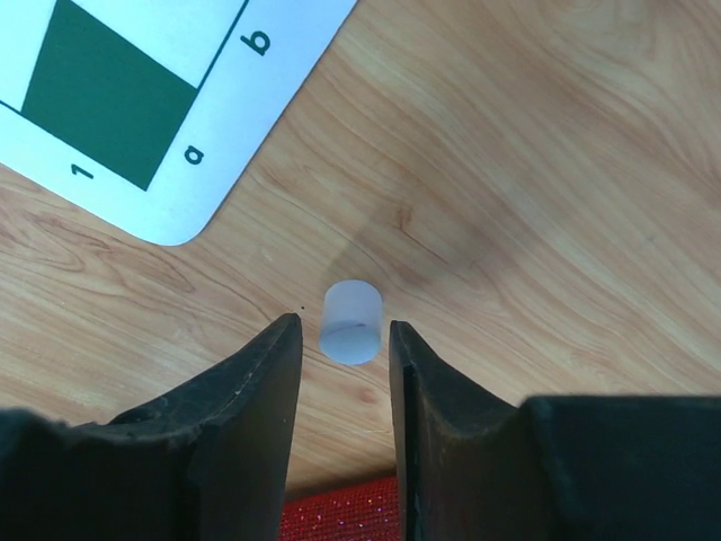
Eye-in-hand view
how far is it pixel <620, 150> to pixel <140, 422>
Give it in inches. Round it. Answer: 5 in or so.
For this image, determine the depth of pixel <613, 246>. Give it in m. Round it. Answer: I'd estimate 0.15 m.
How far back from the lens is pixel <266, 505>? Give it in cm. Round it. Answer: Close to 10 cm.
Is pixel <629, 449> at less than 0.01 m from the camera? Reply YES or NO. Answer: NO.
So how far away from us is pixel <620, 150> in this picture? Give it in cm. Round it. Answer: It's 13 cm away.
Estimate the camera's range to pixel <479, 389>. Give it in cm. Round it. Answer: Around 9 cm.
